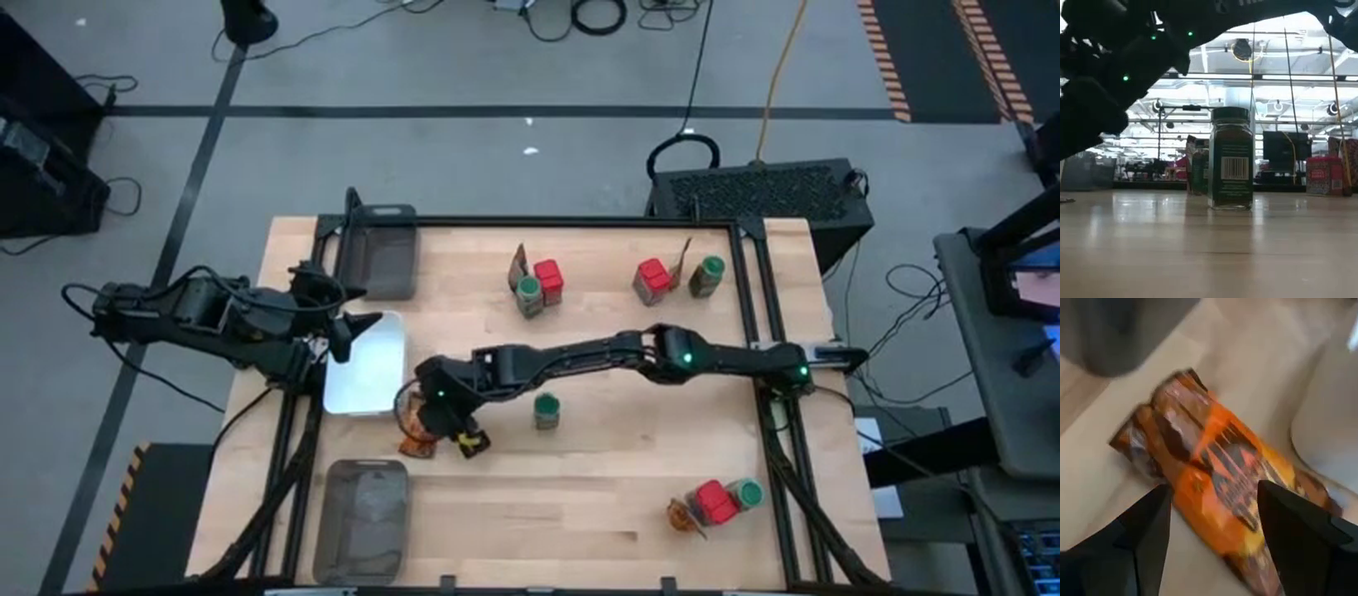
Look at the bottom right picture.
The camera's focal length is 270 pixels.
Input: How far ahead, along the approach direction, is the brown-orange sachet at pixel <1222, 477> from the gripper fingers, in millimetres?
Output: About 24 millimetres, forward only.
